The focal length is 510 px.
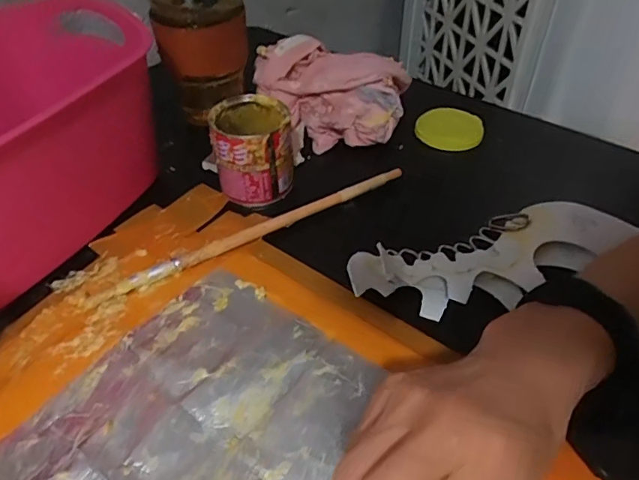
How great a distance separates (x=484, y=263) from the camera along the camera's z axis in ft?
1.194

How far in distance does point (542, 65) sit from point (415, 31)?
7.52 inches

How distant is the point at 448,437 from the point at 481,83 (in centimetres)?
59.1

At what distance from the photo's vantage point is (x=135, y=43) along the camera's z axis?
0.404 metres

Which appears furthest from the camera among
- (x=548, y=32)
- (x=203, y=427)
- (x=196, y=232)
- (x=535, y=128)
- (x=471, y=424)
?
(x=548, y=32)

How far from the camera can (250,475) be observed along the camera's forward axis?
0.270 m

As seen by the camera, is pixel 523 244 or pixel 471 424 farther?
pixel 523 244

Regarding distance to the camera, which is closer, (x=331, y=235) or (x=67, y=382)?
(x=67, y=382)

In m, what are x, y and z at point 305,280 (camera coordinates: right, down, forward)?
(-0.010, 0.029, 0.369)

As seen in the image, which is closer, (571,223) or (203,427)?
(203,427)

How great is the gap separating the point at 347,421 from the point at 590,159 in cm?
34.9

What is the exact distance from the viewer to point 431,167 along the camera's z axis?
47.5 cm

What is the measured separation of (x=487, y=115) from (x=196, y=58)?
27.4 centimetres

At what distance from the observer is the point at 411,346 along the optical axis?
0.328 metres

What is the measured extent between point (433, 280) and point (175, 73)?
30.2 centimetres

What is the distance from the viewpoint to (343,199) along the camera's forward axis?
1.374ft

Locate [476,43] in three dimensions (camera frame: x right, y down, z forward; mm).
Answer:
(203, -253, 656)

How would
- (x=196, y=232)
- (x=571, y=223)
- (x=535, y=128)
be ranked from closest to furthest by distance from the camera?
1. (x=571, y=223)
2. (x=196, y=232)
3. (x=535, y=128)

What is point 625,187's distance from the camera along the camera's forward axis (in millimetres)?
475

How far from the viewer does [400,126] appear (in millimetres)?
471

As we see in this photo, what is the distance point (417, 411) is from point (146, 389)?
0.561ft

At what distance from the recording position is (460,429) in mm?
197

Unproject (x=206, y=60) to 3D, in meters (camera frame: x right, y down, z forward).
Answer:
(-0.099, -0.158, 0.448)
